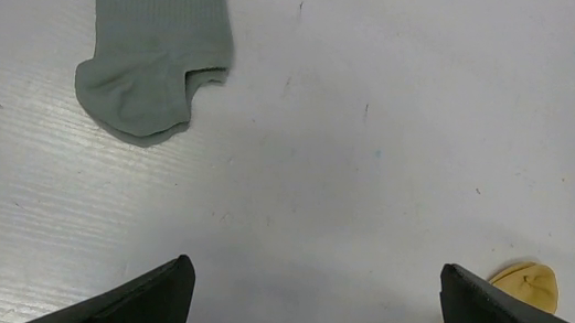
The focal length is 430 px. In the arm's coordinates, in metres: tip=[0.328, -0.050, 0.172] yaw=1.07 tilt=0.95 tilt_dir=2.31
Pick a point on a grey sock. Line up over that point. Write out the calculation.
Grey sock: pixel (158, 41)
Spot straight below the gripper: (227, 244)
Offset right in the image ≈ -0.047 m
Offset up in the image ≈ 0.125 m
Image right, in the arm's axes = (cos(yaw), sin(yaw)) = (cos(1.07), sin(1.07)) = (0.480, 0.877)
Image up, in the arm's axes = (-sin(yaw), cos(yaw)) = (-0.877, 0.480)
Move = offset right * image right + offset up * image up = -0.047 * (0.480, 0.877) + 0.125 * (-0.877, 0.480) = (-0.132, 0.019) m
Target = tip + move = (0.328, -0.050) + (-0.132, 0.019) = (0.196, -0.031) m
Length of the move = sqrt((-0.132)^2 + 0.019^2) = 0.133 m
Lined up before moving (within 0.02 m)? 0.133 >= 0.02, so no
